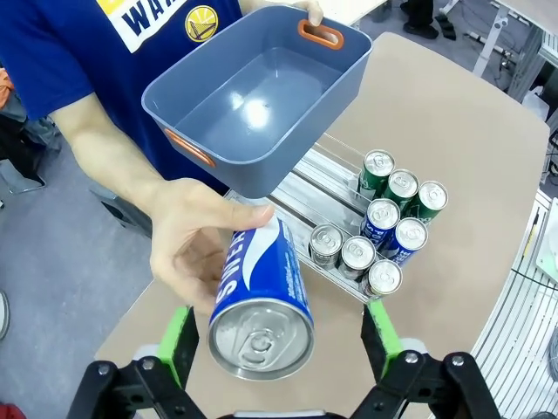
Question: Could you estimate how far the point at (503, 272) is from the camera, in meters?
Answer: 0.534 meters.

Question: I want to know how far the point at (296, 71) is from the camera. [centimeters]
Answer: 47.5 centimeters.

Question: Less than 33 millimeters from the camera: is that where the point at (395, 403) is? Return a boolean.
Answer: False

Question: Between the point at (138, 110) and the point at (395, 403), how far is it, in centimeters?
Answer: 51.2 centimeters.

